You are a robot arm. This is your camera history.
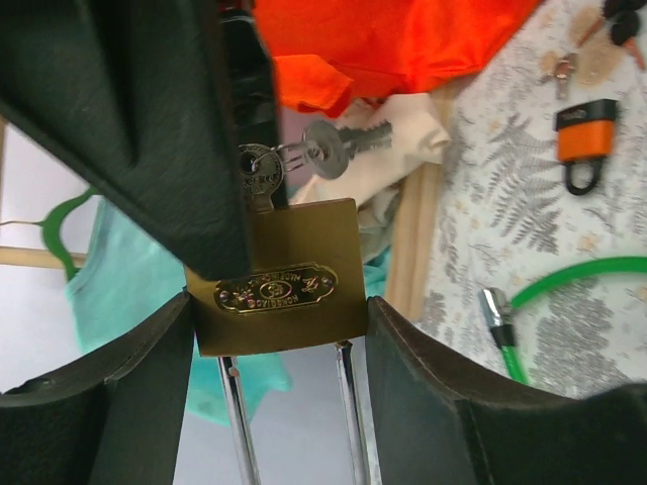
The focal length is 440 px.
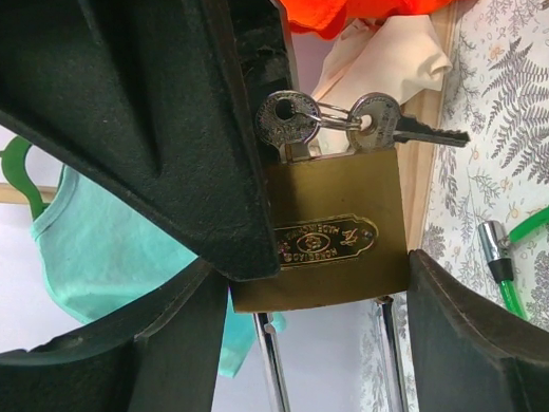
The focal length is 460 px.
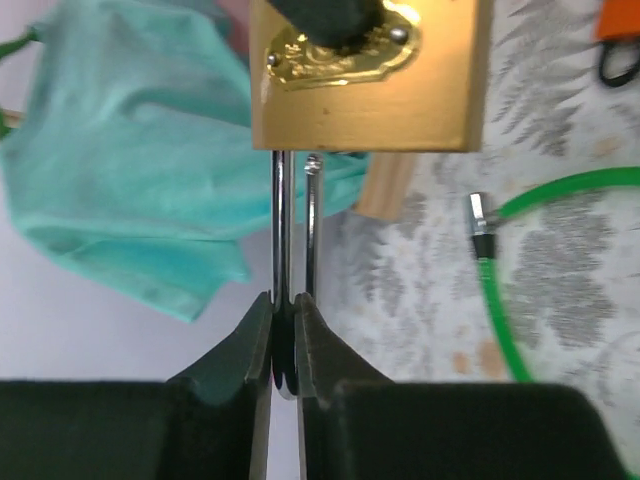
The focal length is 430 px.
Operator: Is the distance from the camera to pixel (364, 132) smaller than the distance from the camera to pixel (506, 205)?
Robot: Yes
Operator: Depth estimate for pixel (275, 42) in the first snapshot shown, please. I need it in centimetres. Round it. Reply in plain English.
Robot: That's 51 centimeters.
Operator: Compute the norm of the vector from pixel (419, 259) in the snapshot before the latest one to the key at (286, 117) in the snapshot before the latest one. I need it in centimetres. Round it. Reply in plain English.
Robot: Just about 5 centimeters.
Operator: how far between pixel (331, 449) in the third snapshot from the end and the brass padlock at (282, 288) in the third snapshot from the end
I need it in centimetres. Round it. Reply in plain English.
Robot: My estimate is 66 centimeters.
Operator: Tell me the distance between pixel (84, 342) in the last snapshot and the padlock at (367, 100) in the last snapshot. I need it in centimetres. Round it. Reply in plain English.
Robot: They're about 64 centimeters apart.
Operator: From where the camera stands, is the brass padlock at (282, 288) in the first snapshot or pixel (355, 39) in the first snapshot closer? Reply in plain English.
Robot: The brass padlock at (282, 288) in the first snapshot.
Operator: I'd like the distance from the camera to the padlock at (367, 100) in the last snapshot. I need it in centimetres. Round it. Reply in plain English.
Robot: That's 9 centimeters.
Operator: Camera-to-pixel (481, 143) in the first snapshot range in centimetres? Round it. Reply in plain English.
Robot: Roughly 51 centimeters from the viewpoint.
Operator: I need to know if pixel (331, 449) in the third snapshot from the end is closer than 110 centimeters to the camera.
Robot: Yes
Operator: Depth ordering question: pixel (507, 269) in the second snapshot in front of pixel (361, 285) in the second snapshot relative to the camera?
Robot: No
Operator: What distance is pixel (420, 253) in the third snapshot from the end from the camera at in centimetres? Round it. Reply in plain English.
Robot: It's about 57 centimeters away.
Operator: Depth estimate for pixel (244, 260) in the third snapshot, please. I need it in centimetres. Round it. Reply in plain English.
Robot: I'd say 46 centimeters.
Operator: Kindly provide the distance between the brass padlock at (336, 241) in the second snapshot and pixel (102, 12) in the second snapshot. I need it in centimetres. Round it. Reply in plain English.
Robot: They're about 8 centimeters apart.
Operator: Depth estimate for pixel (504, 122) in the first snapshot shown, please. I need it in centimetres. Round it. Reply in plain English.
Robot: Roughly 48 centimeters from the viewpoint.
